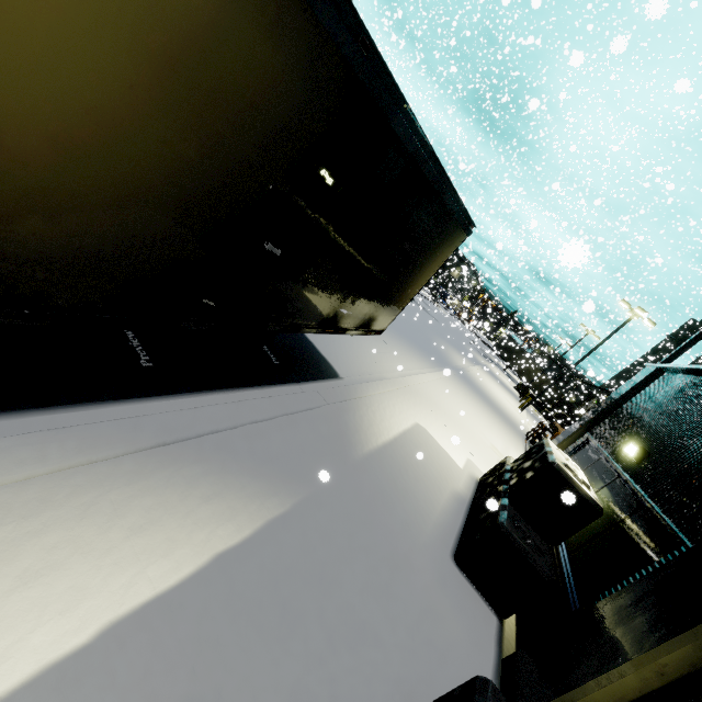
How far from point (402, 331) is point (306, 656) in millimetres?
16702

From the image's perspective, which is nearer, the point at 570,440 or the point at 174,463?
the point at 174,463

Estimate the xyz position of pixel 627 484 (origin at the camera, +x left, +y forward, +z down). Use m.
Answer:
(-4.78, 6.06, 2.30)

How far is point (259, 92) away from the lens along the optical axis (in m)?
2.29

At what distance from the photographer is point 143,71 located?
1830 mm

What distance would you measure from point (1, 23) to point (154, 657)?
3301mm

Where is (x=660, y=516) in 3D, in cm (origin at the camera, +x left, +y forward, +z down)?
(-412, 467, 220)

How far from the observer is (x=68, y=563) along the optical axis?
221 centimetres

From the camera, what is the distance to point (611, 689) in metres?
3.06

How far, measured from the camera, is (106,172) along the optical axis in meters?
2.05

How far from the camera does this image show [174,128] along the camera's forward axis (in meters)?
2.12

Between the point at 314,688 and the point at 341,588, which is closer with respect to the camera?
the point at 314,688

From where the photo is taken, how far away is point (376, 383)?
870 centimetres

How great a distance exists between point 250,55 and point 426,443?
746 cm

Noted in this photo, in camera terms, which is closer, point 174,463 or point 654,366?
point 174,463

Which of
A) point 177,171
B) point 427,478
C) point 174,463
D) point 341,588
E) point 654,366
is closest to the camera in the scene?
point 177,171

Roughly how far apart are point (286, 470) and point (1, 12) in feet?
13.1

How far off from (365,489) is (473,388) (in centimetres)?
1538

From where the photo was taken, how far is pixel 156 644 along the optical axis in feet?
7.23

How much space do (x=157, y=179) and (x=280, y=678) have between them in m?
3.55

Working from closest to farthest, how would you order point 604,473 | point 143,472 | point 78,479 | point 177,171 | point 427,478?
point 177,171 < point 78,479 < point 143,472 < point 427,478 < point 604,473

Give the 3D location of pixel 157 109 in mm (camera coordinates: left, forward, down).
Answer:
(1098, 1990, -1371)

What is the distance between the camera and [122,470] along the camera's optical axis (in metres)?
2.87
